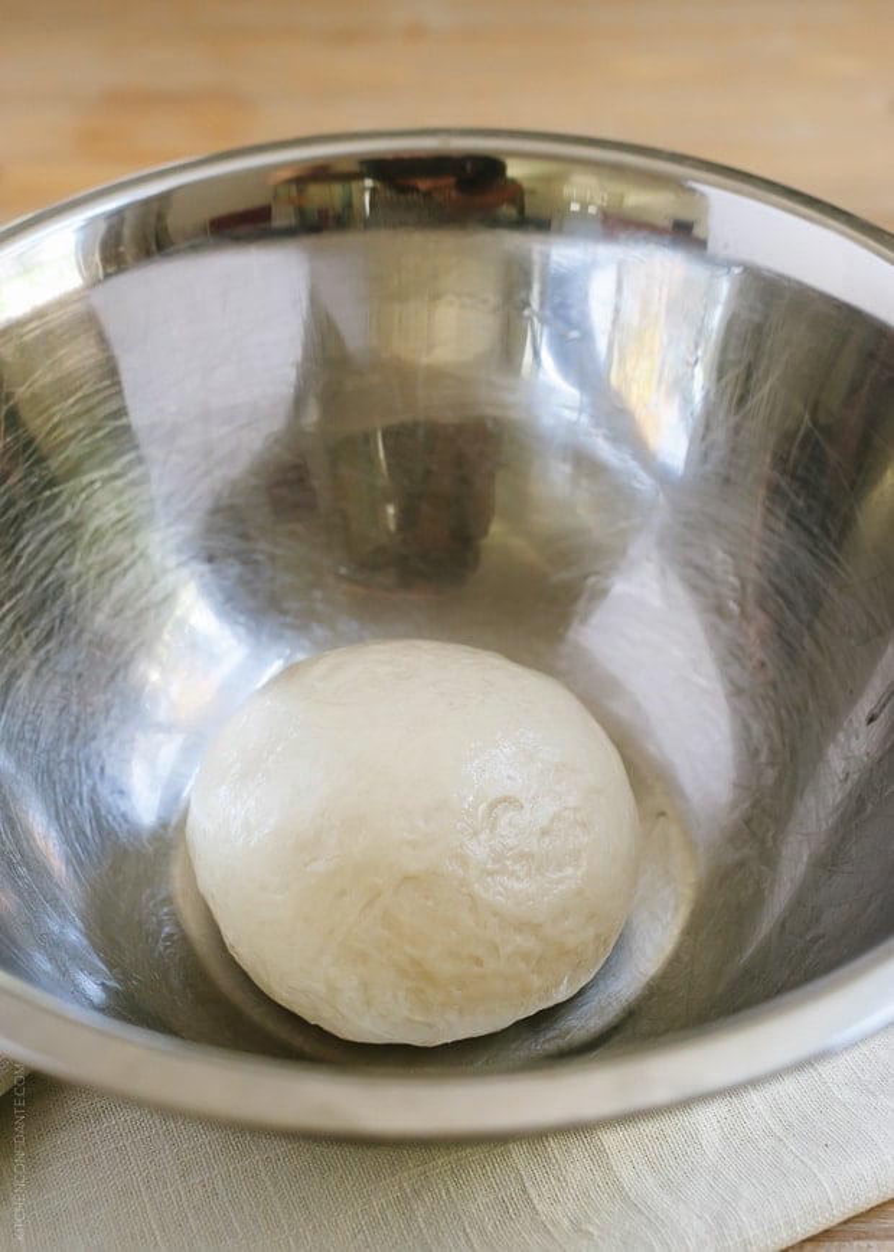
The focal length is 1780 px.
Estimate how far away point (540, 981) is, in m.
0.500
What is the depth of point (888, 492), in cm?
55.0
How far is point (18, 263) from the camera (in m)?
0.563
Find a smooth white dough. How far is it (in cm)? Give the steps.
Position in the image: (415, 840)
Endpoints: (191, 814), (636, 866)
Span in pixels = √((636 - 191)² + (866 - 814)²) = 448 px
True span ≈ 12.8 cm
Depth = focal length · true span / span in pixels = 1780 · 12.8 / 448 = 50.9 cm
